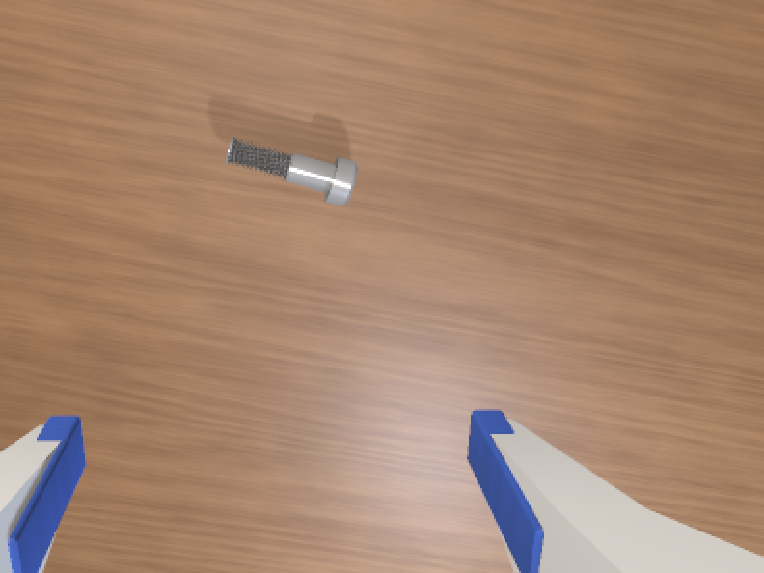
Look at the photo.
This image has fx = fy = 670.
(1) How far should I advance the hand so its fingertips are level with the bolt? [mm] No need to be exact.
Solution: ~252 mm
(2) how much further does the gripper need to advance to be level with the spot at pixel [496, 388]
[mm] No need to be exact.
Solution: ~271 mm
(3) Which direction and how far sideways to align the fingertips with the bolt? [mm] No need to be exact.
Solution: 13 mm to the right
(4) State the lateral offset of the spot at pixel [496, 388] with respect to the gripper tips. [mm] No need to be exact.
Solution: 137 mm to the right
